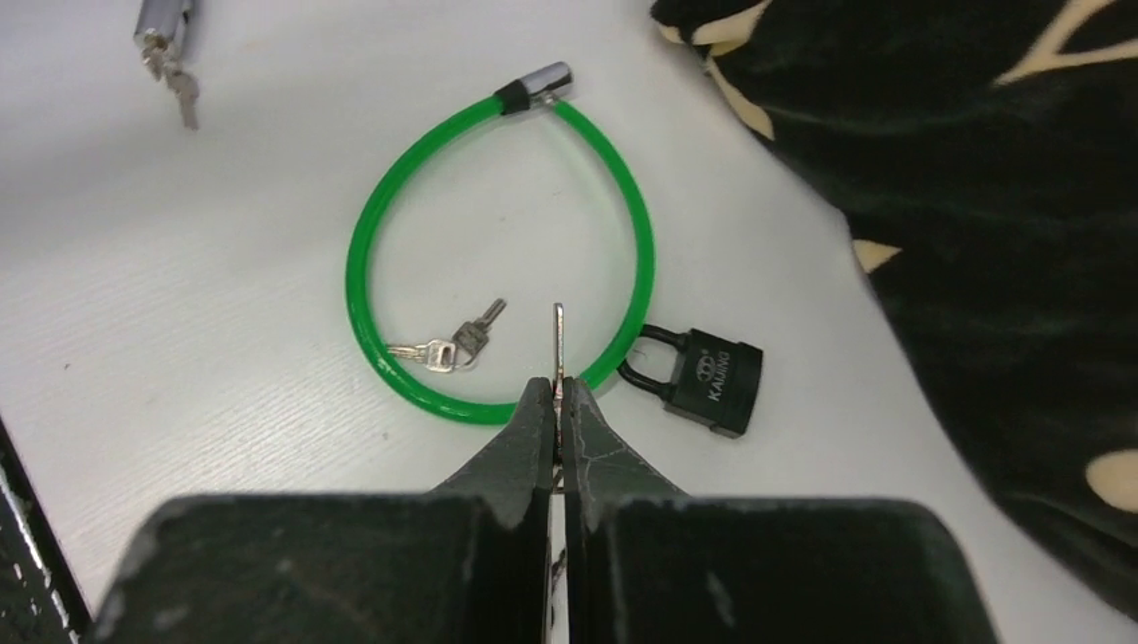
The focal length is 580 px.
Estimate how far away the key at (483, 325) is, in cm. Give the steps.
True span: about 3.9 cm
Edges: (461, 349), (505, 304)
Span in the image = sqrt((505 - 461)^2 + (349 - 304)^2) = 63 px
Distance from the camera = focal length * true span / span in the image = 580 * 3.9 / 63 = 35.9 cm
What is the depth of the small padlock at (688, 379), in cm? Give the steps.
True span: about 5.3 cm
Edges: (677, 414), (705, 332)
Span in the image = sqrt((705 - 677)^2 + (414 - 332)^2) = 87 px
Distance from the camera = focal length * true span / span in the image = 580 * 5.3 / 87 = 35.3 cm
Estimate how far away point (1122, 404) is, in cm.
30.5
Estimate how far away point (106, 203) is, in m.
0.332
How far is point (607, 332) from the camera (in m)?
0.367
